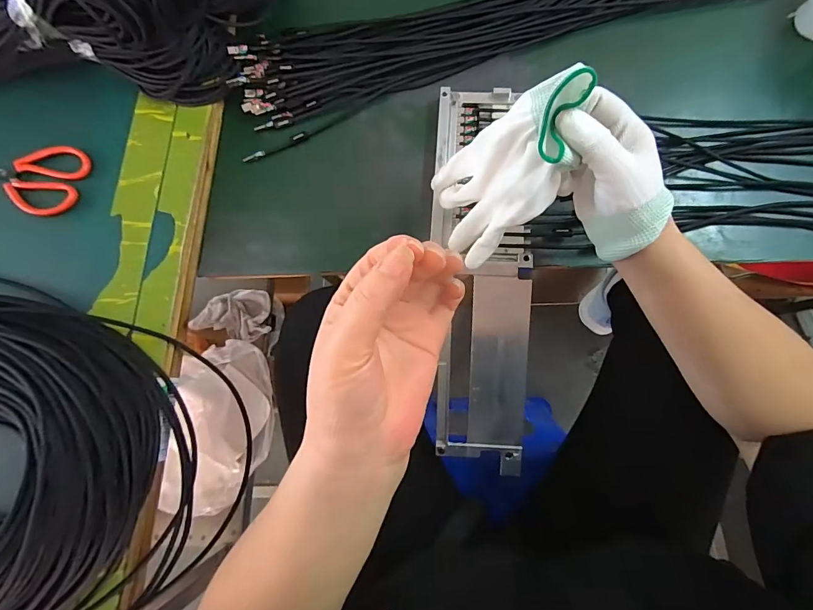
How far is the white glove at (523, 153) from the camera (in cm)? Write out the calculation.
Endpoints: (441, 206), (596, 73)
True span ≈ 15.7 cm
Apparent span = √((596 - 441)² + (206 - 73)²) = 204 px
Focal length ≈ 390 px
Depth = focal length × true span / apparent span = 390 × 15.7 / 204 = 30.0 cm
